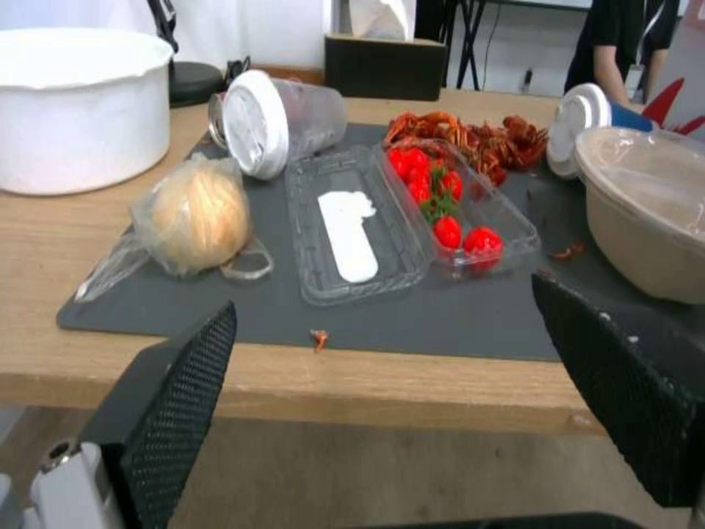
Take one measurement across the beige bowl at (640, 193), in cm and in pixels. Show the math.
True size ~ 15.9 cm
Edge pixels: (640, 132), (640, 289)
Apparent size = 289 - 132 = 157 px
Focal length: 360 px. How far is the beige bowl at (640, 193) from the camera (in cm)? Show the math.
Depth = focal length * true size / apparent size = 360 * 15.9 / 157 = 36.5 cm
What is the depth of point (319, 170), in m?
0.437
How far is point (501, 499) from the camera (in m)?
1.024
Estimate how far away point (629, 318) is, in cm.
8.7
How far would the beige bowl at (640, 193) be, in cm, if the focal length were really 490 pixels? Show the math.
Depth = focal length * true size / apparent size = 490 * 15.9 / 157 = 49.6 cm
